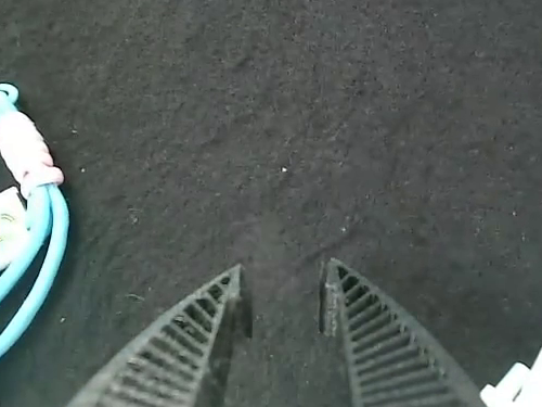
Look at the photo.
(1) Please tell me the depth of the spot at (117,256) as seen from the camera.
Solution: 18.3 cm.
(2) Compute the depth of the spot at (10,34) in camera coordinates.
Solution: 22.3 cm.
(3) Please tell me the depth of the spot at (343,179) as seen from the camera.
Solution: 17.8 cm.
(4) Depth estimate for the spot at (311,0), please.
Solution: 20.3 cm.
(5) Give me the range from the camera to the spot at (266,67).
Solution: 19.7 cm.
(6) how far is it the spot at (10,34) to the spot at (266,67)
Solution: 11.5 cm.
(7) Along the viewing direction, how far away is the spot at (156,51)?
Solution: 20.8 cm.
